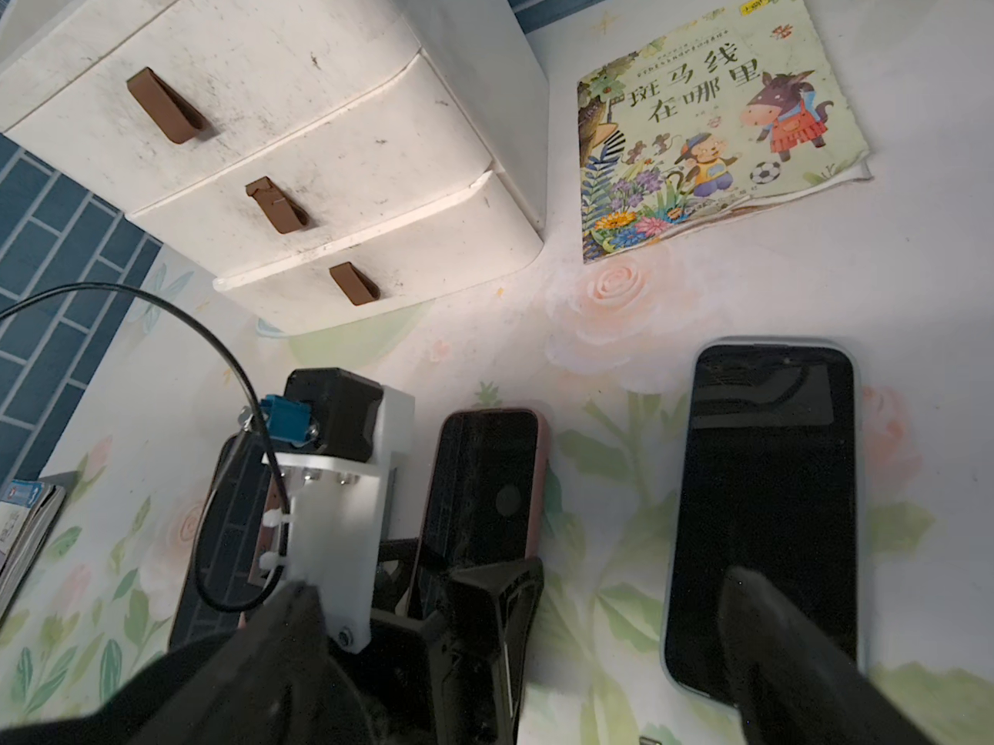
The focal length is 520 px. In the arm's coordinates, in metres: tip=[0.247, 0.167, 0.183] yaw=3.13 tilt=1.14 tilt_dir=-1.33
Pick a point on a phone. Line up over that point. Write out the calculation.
Phone: pixel (771, 475)
Going straight down, the gripper lands at: (706, 653)
Gap right in the image ≈ 0.042 m
Gap up in the image ≈ 0.063 m
Image right, in the arm's axes = (cos(yaw), sin(yaw)) = (cos(3.13), sin(3.13)) = (-1.000, 0.012)
Image up, in the arm's axes = (-sin(yaw), cos(yaw)) = (-0.012, -1.000)
Move = gap right * image right + gap up * image up = 0.042 * (-1.000, 0.012) + 0.063 * (-0.012, -1.000) = (-0.043, -0.062) m
Goal = tip + move = (0.247, 0.167) + (-0.043, -0.062) = (0.204, 0.105) m
Distance to move = sqrt((-0.043)^2 + (-0.062)^2) = 0.075 m
Already lined up (within 0.02 m)? 0.075 >= 0.02, so no
